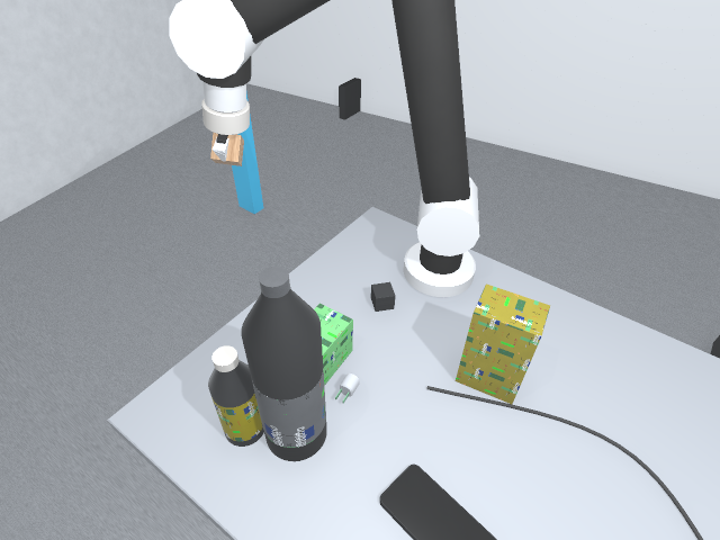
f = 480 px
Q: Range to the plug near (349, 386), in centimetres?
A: 72.1
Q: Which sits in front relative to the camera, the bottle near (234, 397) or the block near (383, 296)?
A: bottle
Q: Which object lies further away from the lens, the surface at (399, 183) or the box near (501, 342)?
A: surface at (399, 183)
